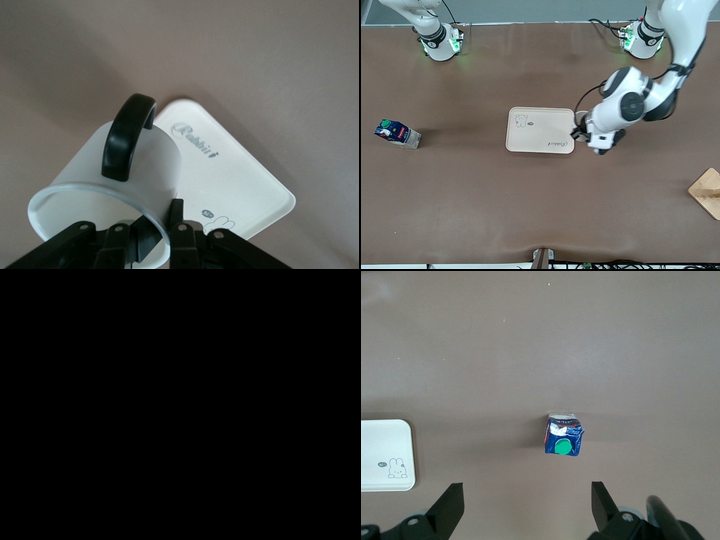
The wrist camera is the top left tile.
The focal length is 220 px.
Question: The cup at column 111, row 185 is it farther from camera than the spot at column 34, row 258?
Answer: Yes

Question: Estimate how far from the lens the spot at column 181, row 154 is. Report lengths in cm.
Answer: Around 34.6 centimeters

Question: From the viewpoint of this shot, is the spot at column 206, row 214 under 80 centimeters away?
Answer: Yes

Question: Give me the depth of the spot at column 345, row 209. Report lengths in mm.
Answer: Around 424 millimeters

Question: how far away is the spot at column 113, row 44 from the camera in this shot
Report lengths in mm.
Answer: Around 271 millimeters

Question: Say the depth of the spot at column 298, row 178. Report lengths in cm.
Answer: Around 38.3 centimeters

